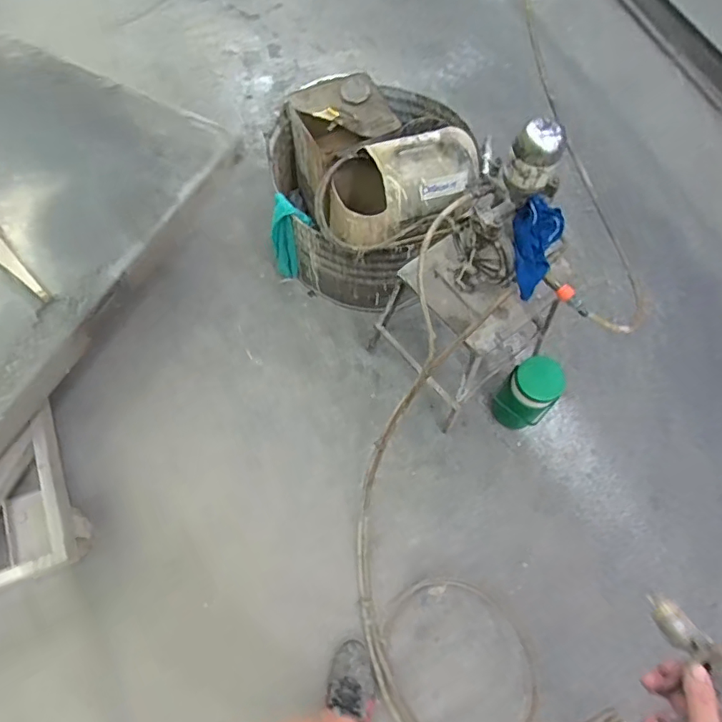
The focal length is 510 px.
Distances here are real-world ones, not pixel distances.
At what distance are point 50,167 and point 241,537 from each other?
1.00m

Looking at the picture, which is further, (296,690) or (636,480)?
(636,480)

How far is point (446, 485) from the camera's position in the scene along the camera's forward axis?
1338 mm

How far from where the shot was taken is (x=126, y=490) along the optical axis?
1.31 meters

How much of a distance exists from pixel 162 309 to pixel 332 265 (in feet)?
1.67

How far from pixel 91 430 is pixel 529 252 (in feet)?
3.78

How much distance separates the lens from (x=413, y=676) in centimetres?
111.1

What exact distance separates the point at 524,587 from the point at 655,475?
1.554ft

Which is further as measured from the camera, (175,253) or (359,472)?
(175,253)

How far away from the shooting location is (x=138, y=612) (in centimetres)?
122.4

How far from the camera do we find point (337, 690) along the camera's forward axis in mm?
1095

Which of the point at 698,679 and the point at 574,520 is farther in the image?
the point at 574,520

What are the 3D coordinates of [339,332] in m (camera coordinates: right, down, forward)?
(-0.061, -0.082, 1.475)

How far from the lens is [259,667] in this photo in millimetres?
1191

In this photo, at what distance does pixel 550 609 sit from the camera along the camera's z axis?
1.19 meters

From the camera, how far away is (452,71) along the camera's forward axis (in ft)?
6.05

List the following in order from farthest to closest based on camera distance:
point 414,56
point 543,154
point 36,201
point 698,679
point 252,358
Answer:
point 414,56, point 252,358, point 36,201, point 543,154, point 698,679

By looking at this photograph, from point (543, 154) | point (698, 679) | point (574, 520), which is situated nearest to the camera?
point (698, 679)

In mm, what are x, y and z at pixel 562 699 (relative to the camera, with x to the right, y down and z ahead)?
(427, 716, 1072)

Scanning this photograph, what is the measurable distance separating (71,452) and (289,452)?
0.56 m

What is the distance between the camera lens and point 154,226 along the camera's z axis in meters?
1.12

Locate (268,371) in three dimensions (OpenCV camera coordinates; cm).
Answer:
(-26.5, 3.0, 145.0)

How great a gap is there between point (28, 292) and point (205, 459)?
0.58m
